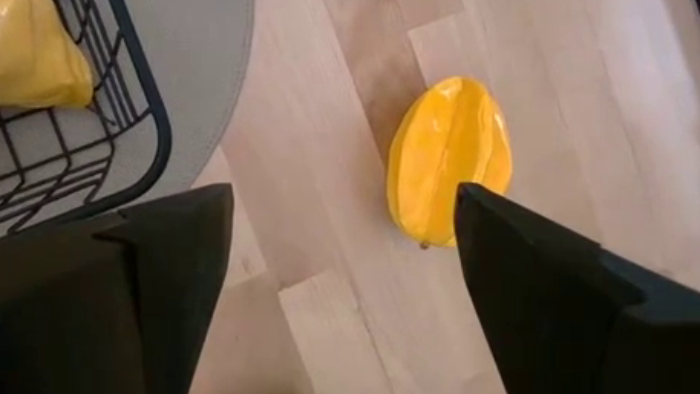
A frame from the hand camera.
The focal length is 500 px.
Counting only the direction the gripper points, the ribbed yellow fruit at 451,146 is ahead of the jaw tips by 0.162 meters.
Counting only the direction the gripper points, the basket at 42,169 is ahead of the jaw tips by 0.155 meters.
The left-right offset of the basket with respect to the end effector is 0.147 meters to the left.
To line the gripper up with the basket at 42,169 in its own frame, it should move 0.147 meters to the left and 0.060 meters down.
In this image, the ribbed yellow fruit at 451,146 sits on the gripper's right.
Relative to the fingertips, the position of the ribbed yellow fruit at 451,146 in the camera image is higher.
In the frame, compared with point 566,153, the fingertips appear lower.
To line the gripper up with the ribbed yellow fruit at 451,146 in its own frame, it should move 0.080 meters to the right and 0.049 meters down.
